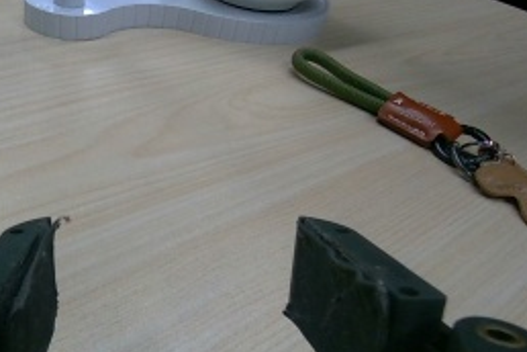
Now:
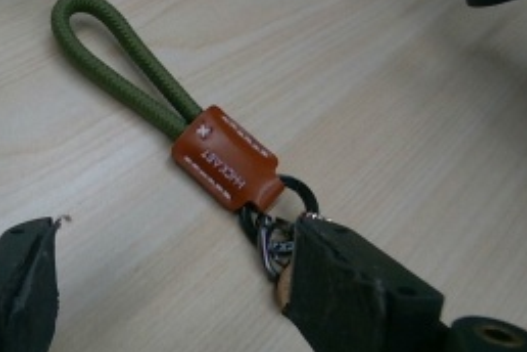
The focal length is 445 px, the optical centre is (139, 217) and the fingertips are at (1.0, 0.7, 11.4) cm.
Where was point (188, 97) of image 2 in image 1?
[382, 89]
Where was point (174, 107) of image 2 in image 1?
[374, 95]
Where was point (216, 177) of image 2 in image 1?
[413, 123]
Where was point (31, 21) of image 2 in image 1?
[278, 64]
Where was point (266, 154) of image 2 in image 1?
[444, 114]
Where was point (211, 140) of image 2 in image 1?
[404, 106]
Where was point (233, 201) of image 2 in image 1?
[427, 136]
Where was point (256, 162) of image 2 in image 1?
[437, 118]
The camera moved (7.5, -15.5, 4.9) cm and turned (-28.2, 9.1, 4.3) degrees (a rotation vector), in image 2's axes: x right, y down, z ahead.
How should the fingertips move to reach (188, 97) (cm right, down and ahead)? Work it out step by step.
In image 1: (382, 89)
Lens distortion: small
Without the rotation = (382, 89) rotated by (28.2, -9.1, -4.3) degrees = (337, -212)
Parallax in y = -212 − 97 = -309 px
Pixels from centre = -212 − 217 = -429 px
Depth = (focal length × move down − pixels from centre × move ahead) / parallax = (445 × (-15.5) − (-429) × 4.9) / (-309) = (-6897.5 − (-2102.1)) / (-309) = -4795.4 / (-309) = 15.5 cm
Right of the camera = (x − centre x) × depth / focal length = (188 − 139) × 15.5 / 445 = 1.7 cm
Down from the camera = (y − centre y) × depth / focal length = (97 − 217) × 15.5 / 445 = -4.2 cm
Offset = (right, down, depth) − fingertips = (1.7, -4.2, 15.5) − (1.0, 0.7, 11.4) = (0.7, -4.9, 4.1) cm
Between the fingers? no
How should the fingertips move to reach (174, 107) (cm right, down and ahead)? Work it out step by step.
In image 1: (374, 95)
Lens distortion: small
Without the rotation = (374, 95) rotated by (28.2, -9.1, -4.3) degrees = (327, -203)
Parallax in y = -203 − 107 = -310 px
Pixels from centre = -203 − 217 = -420 px
Depth = (focal length × move down − pixels from centre × move ahead) / parallax = (445 × (-15.5) − (-420) × 4.9) / (-310) = (-6897.5 − (-2058)) / (-310) = -4839.5 / (-310) = 15.6 cm
Right of the camera = (x − centre x) × depth / focal length = (174 − 139) × 15.6 / 445 = 1.2 cm
Down from the camera = (y − centre y) × depth / focal length = (107 − 217) × 15.6 / 445 = -3.9 cm
Offset = (right, down, depth) − fingertips = (1.2, -3.9, 15.6) − (1.0, 0.7, 11.4) = (0.2, -4.6, 4.2) cm
Between the fingers? no
